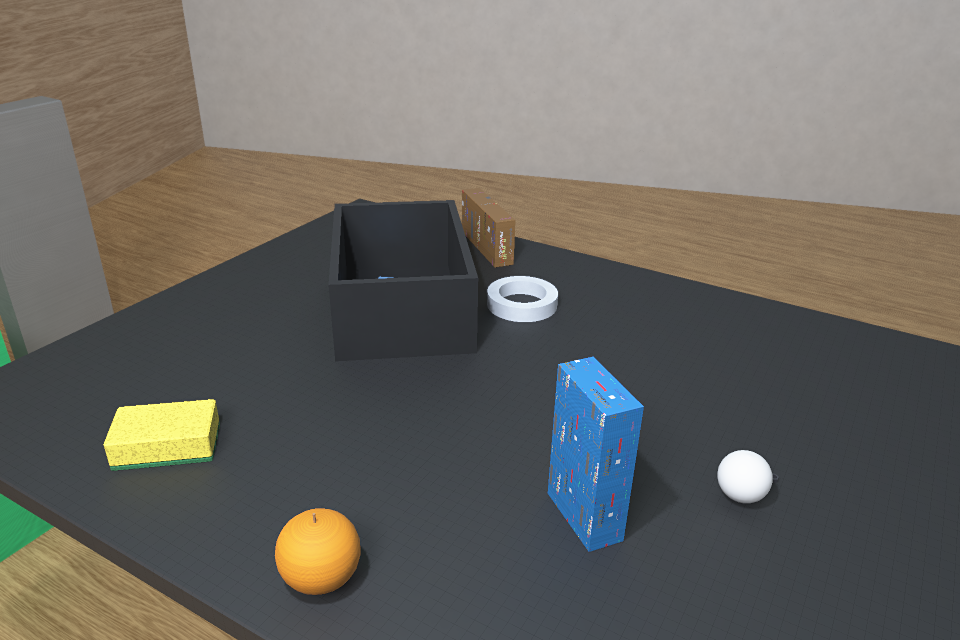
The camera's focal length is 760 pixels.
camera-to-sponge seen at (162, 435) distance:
85.8 cm
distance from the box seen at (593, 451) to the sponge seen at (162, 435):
48.4 cm
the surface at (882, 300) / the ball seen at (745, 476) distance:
287.6 cm
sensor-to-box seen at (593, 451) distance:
72.0 cm
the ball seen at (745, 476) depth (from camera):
80.4 cm
